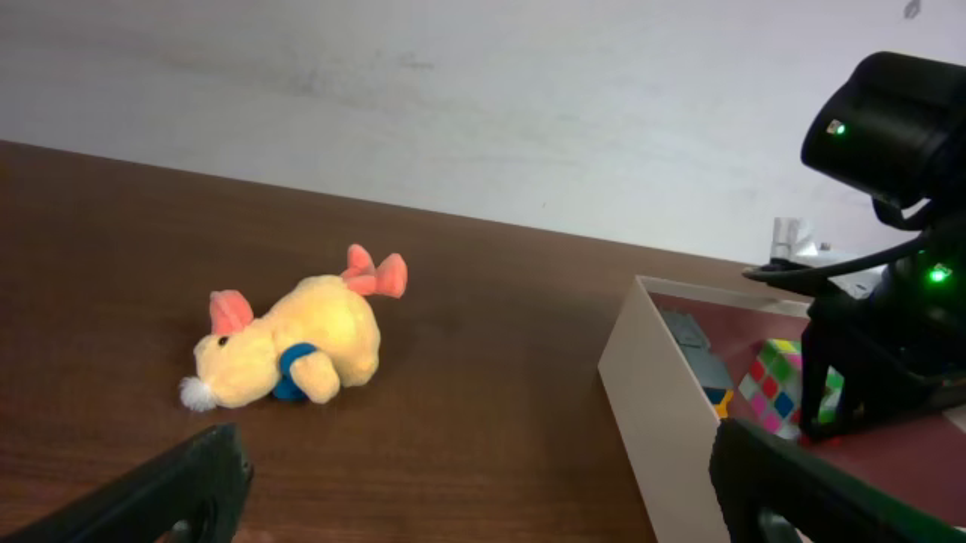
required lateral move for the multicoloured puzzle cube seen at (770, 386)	right
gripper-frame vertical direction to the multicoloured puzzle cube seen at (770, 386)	down
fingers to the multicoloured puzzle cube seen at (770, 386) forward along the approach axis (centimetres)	23
